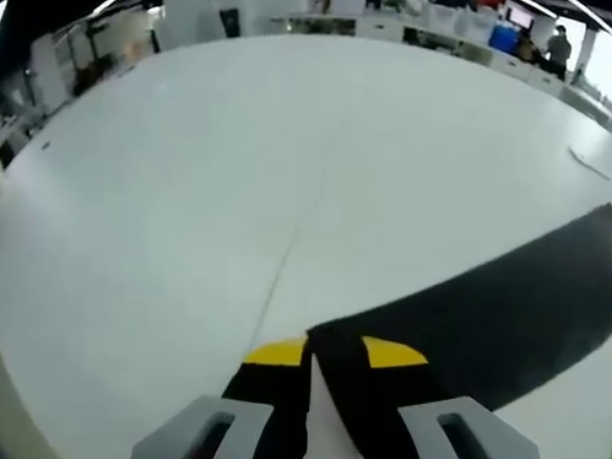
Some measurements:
Operator: Camera-to-pixel (133, 344) range? Use a full sentence.
Robot: Pixel (133, 344) lies at roughly 138 millimetres from the camera.
Operator: How far do you reckon pixel (133, 344) is from pixel (476, 172)? Use a full sentence.
Robot: Pixel (133, 344) and pixel (476, 172) are 353 millimetres apart.
Operator: For this photo, is pixel (476, 172) or pixel (179, 119) closer to the camera? Use a full sentence.
Robot: From the camera's viewpoint, the closer of pixel (476, 172) and pixel (179, 119) is pixel (476, 172).
Operator: distance from pixel (525, 203) to pixel (179, 119)? Use a full sentence.
Robot: A string stretched from pixel (525, 203) to pixel (179, 119) would measure 473 millimetres.
